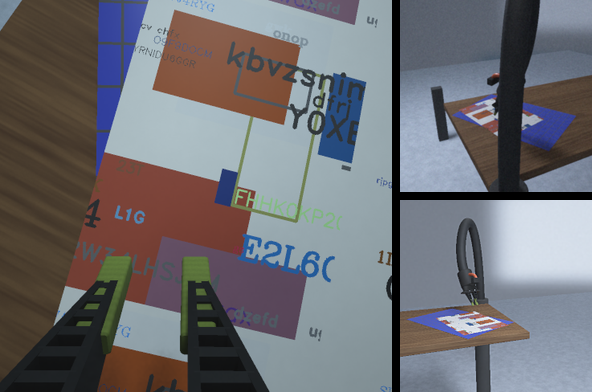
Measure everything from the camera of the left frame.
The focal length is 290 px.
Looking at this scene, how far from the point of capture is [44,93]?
0.517 feet

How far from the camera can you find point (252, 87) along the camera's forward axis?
16.8cm

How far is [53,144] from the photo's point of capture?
156mm

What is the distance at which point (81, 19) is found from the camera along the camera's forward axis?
0.16 metres

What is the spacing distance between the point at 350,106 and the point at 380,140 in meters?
0.03

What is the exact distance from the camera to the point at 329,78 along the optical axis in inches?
6.83

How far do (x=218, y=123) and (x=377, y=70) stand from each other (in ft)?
0.34

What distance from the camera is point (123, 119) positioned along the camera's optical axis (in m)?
0.16

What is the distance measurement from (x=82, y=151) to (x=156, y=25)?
8.4 centimetres

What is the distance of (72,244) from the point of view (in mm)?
153

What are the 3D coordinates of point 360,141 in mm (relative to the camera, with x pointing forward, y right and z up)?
(172, 95, 32)

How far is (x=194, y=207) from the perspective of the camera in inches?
6.29

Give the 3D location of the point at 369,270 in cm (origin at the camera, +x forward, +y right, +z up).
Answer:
(16.7, 9.6, -4.1)

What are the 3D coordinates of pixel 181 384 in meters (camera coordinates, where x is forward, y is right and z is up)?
(0.152, -0.007, -0.095)

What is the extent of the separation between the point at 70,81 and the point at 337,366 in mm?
211

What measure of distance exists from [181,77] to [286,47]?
66 millimetres

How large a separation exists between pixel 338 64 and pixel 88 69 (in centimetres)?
14.6

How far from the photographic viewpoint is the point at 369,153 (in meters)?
0.17
